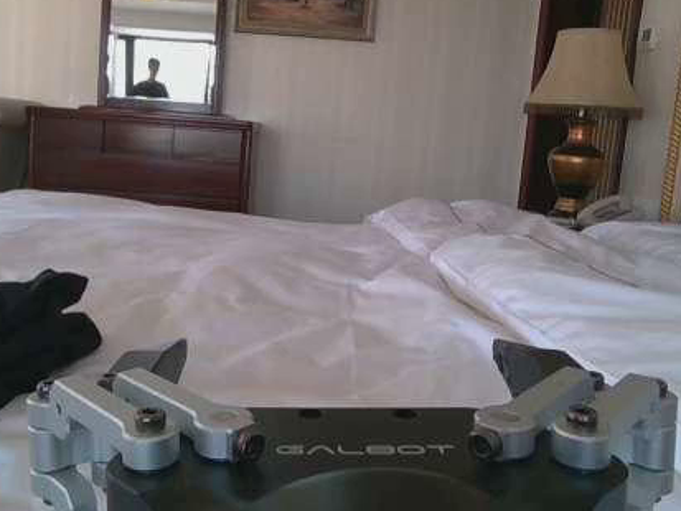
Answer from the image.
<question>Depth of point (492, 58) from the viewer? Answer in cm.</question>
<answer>Approximately 362.6 cm</answer>
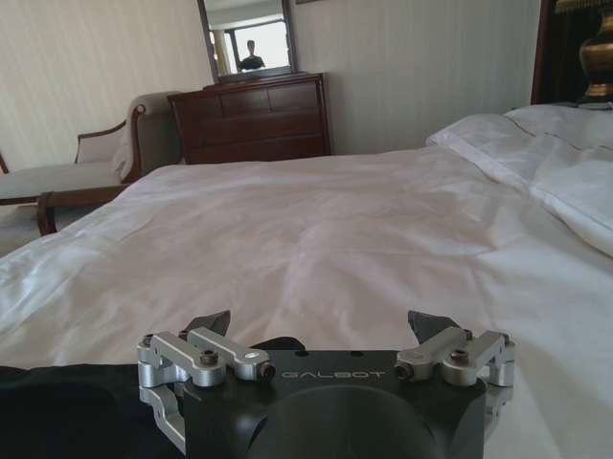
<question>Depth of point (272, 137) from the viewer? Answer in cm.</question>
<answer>Approximately 272.0 cm</answer>
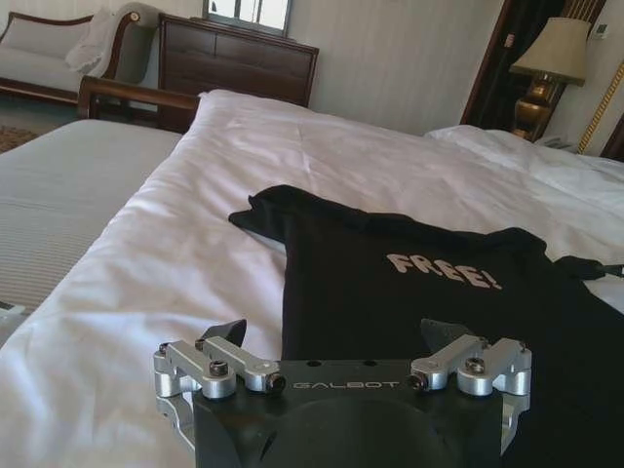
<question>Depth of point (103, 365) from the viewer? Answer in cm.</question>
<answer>Approximately 28.9 cm</answer>
